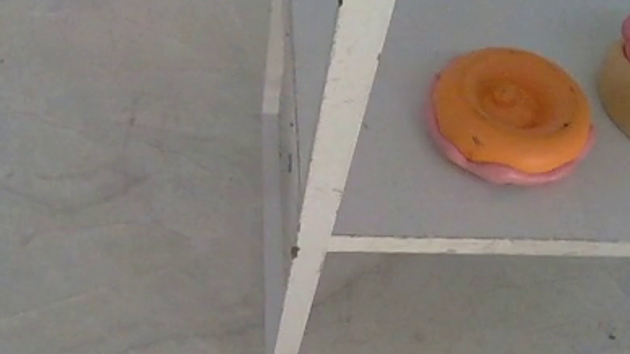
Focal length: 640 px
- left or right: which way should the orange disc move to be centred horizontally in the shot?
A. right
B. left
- B
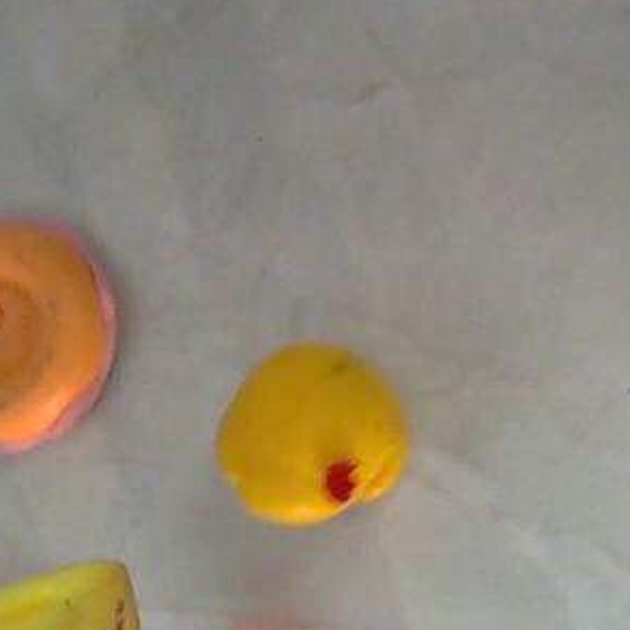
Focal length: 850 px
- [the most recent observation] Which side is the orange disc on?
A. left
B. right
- A
